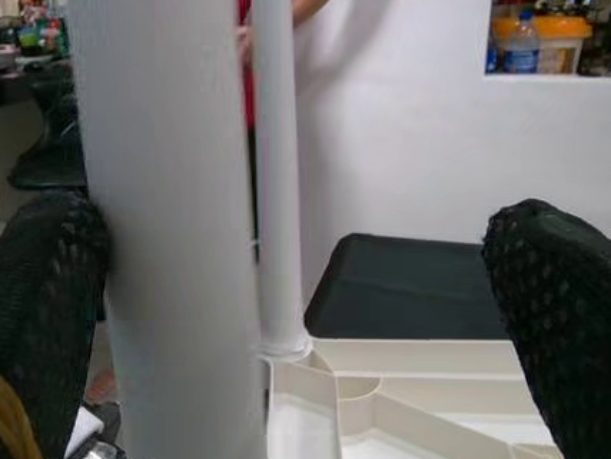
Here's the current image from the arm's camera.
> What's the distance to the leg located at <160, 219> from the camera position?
Close to 9.4 centimetres.
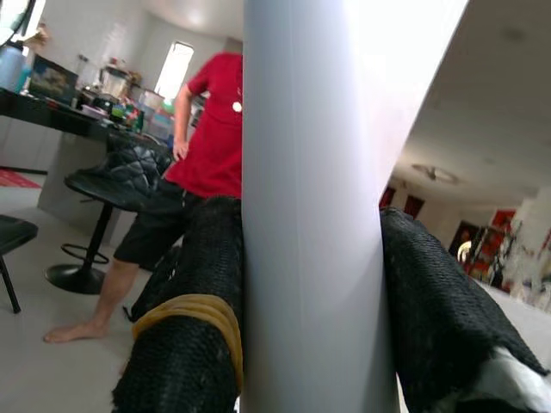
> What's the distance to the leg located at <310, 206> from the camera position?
Close to 6.9 centimetres.
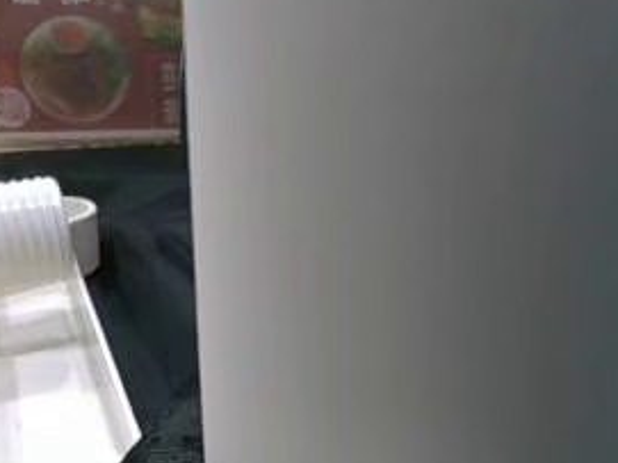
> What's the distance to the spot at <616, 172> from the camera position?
Close to 4.9 centimetres.
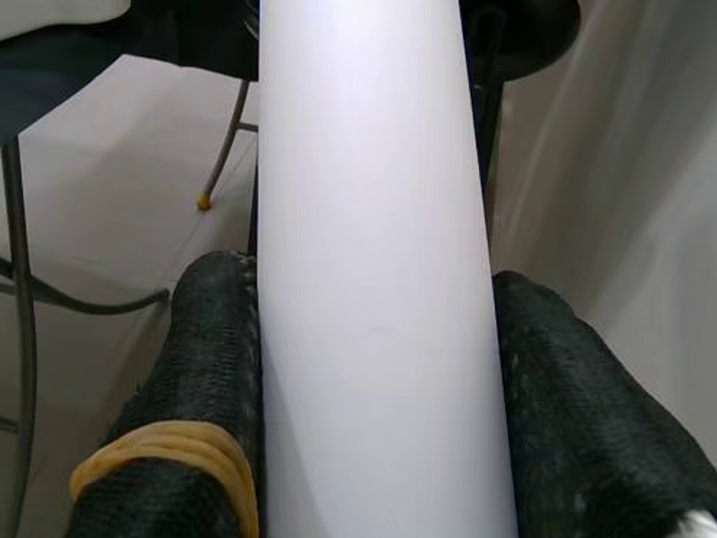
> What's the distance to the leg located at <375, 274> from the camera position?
Close to 7.6 centimetres.
